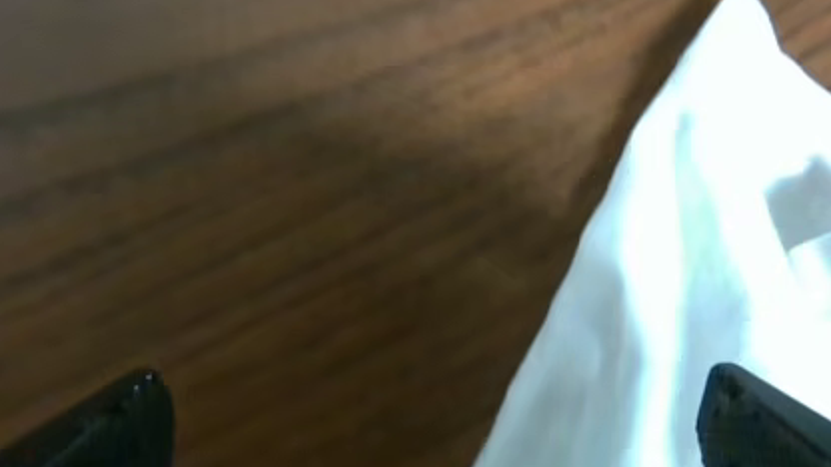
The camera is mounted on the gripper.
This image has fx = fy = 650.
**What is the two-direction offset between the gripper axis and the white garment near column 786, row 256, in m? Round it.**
0.07 m right and 0.00 m up to line up with the white garment.

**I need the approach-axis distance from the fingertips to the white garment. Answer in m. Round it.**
That'd be 0.03 m.

